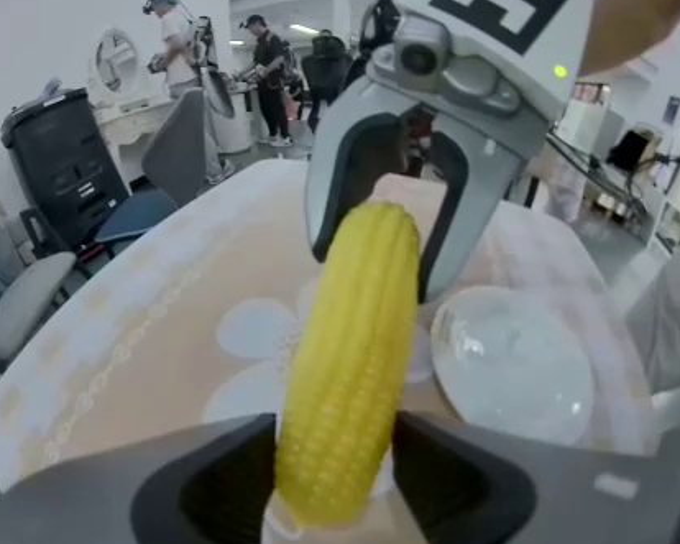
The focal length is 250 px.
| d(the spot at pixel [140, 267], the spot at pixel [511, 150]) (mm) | 359 |
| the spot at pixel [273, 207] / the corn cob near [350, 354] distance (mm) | 293 |
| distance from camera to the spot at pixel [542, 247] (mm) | 316 |
